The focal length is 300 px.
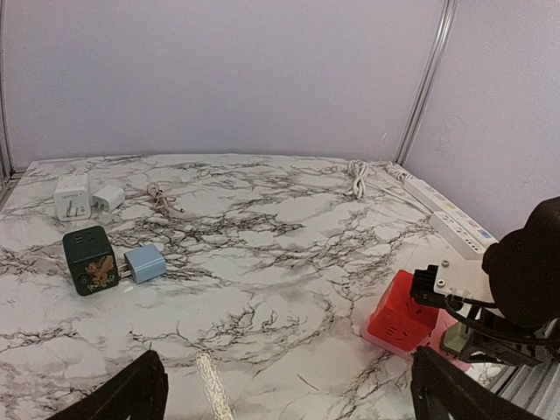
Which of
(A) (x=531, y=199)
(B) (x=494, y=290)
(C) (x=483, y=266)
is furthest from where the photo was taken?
(A) (x=531, y=199)

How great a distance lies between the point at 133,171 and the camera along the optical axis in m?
0.554

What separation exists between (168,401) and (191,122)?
0.595 meters

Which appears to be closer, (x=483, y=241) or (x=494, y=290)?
(x=494, y=290)

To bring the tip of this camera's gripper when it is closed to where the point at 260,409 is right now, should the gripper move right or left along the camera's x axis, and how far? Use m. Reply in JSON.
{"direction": "left", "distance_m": 0.025}

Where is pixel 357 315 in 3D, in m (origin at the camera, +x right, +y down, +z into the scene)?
(0.095, 0.131, 0.368)

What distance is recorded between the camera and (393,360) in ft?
1.029

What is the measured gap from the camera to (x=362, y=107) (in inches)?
33.04

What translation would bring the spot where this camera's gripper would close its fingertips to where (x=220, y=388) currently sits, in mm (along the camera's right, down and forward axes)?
(-64, 113, 154)

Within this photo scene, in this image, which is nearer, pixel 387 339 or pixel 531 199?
pixel 387 339

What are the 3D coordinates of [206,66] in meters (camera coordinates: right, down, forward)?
(-0.178, -0.337, 0.598)

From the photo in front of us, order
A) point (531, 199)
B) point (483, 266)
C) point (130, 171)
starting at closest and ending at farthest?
point (483, 266) < point (130, 171) < point (531, 199)

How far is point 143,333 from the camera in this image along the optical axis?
0.275 meters

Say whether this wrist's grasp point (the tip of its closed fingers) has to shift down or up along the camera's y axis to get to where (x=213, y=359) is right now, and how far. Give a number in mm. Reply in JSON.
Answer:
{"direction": "down", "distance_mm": 93}

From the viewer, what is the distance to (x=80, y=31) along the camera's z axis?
0.427 meters

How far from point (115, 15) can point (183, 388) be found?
664 millimetres

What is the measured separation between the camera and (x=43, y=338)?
0.224 metres

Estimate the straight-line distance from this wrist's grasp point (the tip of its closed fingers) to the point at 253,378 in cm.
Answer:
20.7

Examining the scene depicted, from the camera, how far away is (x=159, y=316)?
300 mm

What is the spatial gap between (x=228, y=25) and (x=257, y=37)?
0.075 metres

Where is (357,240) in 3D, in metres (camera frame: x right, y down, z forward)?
(0.129, 0.044, 0.523)

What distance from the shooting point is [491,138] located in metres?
0.706

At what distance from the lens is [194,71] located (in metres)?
0.591

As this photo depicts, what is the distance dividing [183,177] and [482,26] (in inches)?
38.34

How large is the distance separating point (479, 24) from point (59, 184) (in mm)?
1148

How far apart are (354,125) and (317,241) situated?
1.694ft

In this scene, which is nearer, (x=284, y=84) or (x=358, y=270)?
(x=358, y=270)
